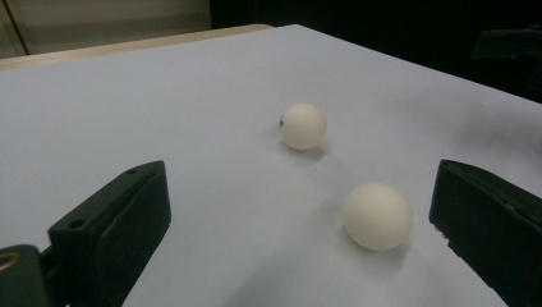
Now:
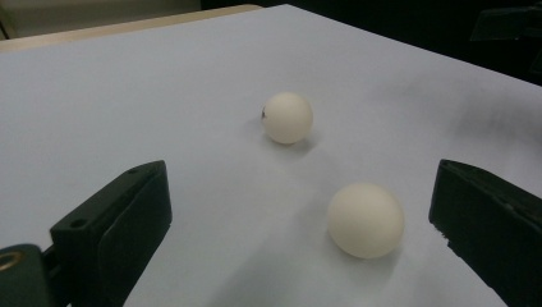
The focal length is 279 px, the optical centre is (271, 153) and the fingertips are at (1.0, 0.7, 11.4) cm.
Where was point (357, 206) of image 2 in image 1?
[370, 202]
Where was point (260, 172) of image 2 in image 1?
[277, 174]
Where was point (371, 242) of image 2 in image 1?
[383, 235]
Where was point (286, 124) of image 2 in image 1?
[303, 132]
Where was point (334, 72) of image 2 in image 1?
[344, 87]
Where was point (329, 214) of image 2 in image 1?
[343, 211]
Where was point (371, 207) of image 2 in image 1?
[383, 203]
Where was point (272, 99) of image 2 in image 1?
[290, 109]
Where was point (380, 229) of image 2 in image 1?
[391, 224]
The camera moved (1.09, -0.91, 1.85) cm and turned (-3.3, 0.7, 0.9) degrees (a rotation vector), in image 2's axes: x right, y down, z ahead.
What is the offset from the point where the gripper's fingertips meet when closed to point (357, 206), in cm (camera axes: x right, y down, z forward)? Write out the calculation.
Same point in image 1: (370, 202)
Lens distortion: small
With the camera's turn undone = (370, 202) rotated by (3.3, -0.7, -0.9) degrees = (366, 184)
Disparity in y = 184 - 206 = -22 px
Pixels from centre = 184 - 153 = 31 px
Depth = (focal length * move down - pixels from centre * move ahead) / disparity = (279 * (-0.91) - 31 * 1.85) / (-22) = (-253.89 - 57.35) / (-22) = -311.24 / (-22) = 14.1 cm
Right of the camera = (x - centre x) * depth / focal length = (357 - 271) * 14.1 / 279 = 4.3 cm
Down from the camera = (y - centre y) * depth / focal length = (206 - 153) * 14.1 / 279 = 2.7 cm
From the fingertips = (right, down, depth) - fingertips = (4.3, 2.7, 14.1) - (1.0, 0.7, 11.4) = (3.3, 2.0, 2.7) cm
Between the fingers? no
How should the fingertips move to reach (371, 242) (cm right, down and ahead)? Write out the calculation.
Same point in image 1: (383, 235)
Lens distortion: small
With the camera's turn undone = (383, 235) rotated by (3.3, -0.7, -0.9) degrees = (379, 216)
Disparity in y = 216 - 242 = -26 px
Pixels from centre = 216 - 153 = 63 px
Depth = (focal length * move down - pixels from centre * move ahead) / disparity = (279 * (-0.91) - 63 * 1.85) / (-26) = (-253.89 - 116.55) / (-26) = -370.44 / (-26) = 14.2 cm
Right of the camera = (x - centre x) * depth / focal length = (371 - 271) * 14.2 / 279 = 5.1 cm
Down from the camera = (y - centre y) * depth / focal length = (242 - 153) * 14.2 / 279 = 4.5 cm
From the fingertips = (right, down, depth) - fingertips = (5.1, 4.5, 14.2) - (1.0, 0.7, 11.4) = (4.1, 3.8, 2.8) cm
Between the fingers? no
